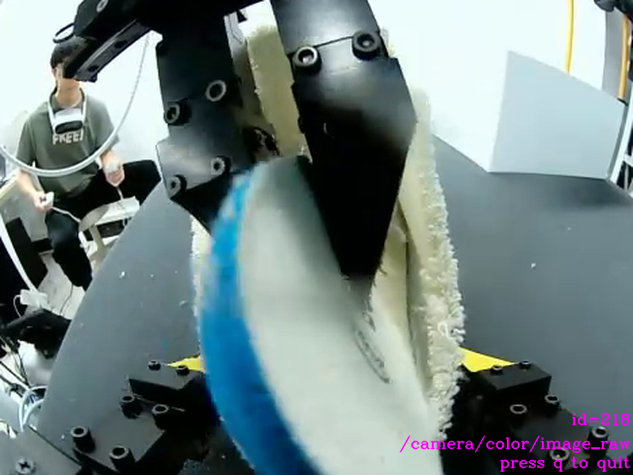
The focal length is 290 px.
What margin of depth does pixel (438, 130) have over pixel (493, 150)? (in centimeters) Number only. 10.7
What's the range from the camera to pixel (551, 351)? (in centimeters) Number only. 9.8
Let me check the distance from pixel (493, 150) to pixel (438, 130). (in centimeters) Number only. 12.3
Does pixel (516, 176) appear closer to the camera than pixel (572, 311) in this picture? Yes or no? no
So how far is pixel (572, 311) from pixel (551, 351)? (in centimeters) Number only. 4.0
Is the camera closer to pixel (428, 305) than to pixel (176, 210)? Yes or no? yes
